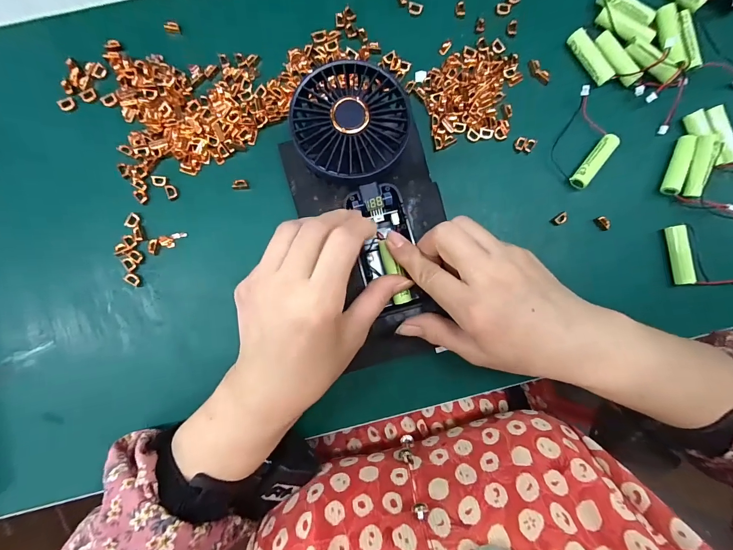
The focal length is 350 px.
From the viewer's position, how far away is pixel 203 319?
297 millimetres

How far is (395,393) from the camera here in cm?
26.9

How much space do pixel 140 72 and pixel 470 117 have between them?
28.1 centimetres

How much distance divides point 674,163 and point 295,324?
35.0cm

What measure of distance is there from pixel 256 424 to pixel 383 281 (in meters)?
0.12

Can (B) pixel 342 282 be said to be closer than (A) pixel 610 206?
Yes

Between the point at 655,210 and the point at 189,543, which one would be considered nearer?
the point at 189,543

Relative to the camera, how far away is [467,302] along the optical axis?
21.6 centimetres

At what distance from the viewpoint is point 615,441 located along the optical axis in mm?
282

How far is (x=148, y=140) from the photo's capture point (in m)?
0.30

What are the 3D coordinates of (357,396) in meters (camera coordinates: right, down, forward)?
(-0.006, 0.092, 0.266)

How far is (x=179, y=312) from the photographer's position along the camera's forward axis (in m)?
0.29

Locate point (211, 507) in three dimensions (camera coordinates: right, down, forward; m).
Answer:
(-0.094, 0.142, 0.214)

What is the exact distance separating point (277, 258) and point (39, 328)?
0.776 feet

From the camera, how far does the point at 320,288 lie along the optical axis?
7.66 inches

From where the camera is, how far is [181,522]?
8.11 inches

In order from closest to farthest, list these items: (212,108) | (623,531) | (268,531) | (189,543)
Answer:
(623,531) → (189,543) → (268,531) → (212,108)

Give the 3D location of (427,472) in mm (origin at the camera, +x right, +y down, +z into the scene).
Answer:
(42, 136, 238)

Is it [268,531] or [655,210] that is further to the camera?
[655,210]

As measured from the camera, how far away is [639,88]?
304mm

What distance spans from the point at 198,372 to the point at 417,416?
19.2 centimetres

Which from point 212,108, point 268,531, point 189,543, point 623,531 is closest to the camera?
point 623,531

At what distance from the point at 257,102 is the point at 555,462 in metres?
0.35
